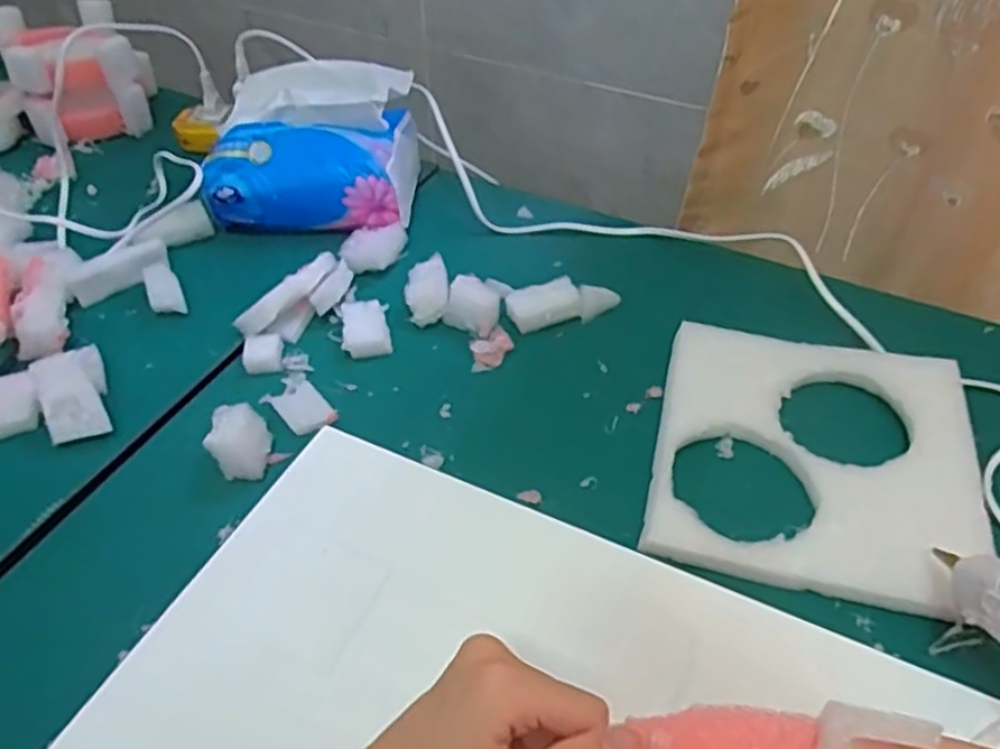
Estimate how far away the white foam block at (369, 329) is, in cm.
54.3
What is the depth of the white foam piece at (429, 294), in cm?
56.4
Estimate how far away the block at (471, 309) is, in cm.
54.7
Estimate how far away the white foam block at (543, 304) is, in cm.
55.2
